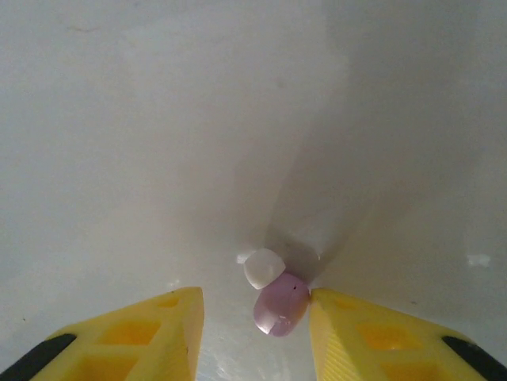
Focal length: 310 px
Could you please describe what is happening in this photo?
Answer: Two yellow gripper fingers reach in from the bottom corners of the view. Between them is a small purple item with a white piece right beside it, close to the right-hand finger. The rest of the view is mostly empty, with some soft shadows.
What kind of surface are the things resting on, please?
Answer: A smooth, pale grey, slightly shiny surface
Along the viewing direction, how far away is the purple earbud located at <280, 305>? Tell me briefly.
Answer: Roughly 9.0 cm from the viewpoint.
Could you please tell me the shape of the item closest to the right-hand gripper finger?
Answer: It has a rounded, roughly oval shape.
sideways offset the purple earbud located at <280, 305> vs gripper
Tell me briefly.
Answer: 0.7 cm right, more or less.
